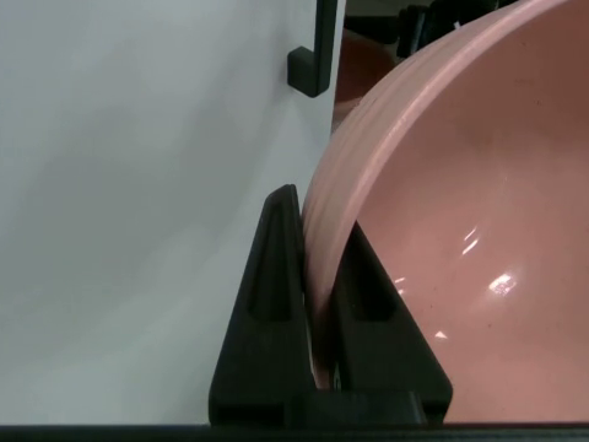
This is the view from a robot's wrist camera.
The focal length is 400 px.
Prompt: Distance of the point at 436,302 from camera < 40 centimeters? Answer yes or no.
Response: Yes

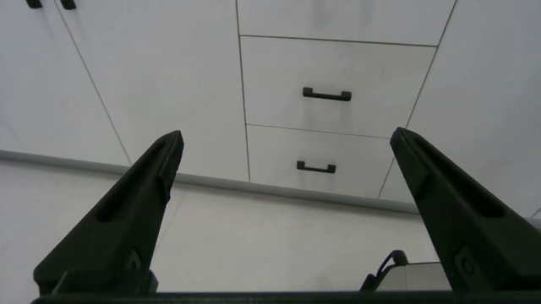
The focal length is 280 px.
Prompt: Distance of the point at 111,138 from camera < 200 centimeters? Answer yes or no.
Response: Yes

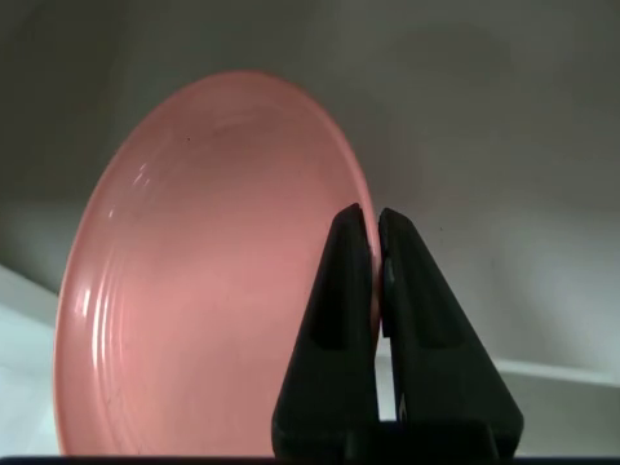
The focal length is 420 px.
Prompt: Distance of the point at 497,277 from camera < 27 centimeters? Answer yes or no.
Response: Yes

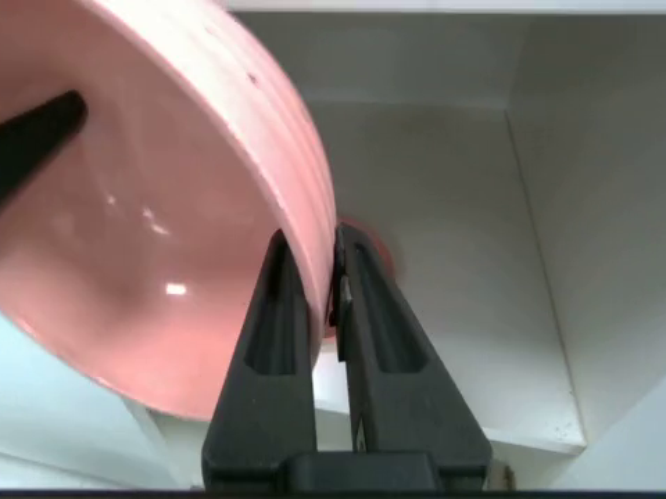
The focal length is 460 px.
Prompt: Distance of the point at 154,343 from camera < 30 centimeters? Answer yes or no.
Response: Yes

